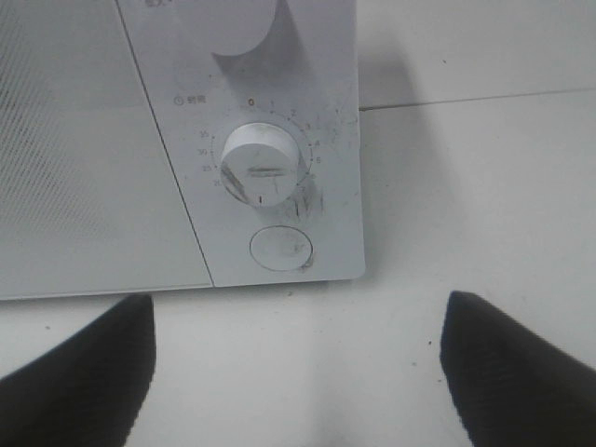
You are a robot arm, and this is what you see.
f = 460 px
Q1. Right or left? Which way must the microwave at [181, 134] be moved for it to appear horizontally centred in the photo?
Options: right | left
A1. right

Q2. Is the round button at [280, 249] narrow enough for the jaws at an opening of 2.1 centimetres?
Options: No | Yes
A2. No

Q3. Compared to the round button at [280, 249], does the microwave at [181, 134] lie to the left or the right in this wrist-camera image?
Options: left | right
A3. left

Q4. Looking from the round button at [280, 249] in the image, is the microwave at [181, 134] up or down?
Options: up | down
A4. up

